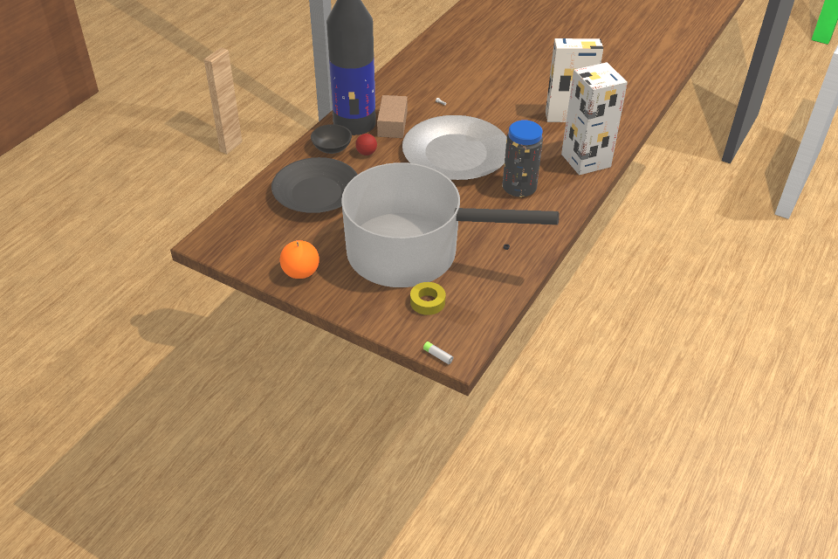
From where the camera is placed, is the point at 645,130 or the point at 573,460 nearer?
the point at 645,130

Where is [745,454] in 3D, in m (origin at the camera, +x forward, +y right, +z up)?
(2.272, 0.807, -0.432)

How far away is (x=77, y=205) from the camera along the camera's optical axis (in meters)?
2.93

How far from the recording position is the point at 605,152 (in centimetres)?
177.7

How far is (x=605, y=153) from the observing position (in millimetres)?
1778

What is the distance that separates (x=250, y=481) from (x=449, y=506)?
47.9cm

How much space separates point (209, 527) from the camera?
6.937 feet

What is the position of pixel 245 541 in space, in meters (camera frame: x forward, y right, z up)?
(2.090, -0.393, -0.595)

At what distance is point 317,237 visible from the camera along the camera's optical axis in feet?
5.43

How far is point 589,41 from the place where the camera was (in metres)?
1.82

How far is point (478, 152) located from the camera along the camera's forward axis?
183.5 centimetres

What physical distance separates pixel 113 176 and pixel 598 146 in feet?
6.10

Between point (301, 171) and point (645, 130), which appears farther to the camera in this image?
point (645, 130)

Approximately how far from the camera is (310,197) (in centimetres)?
172.9

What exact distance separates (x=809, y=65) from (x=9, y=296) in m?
2.98

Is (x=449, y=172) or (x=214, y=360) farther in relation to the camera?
(x=214, y=360)

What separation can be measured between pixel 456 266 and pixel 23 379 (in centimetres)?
140.4
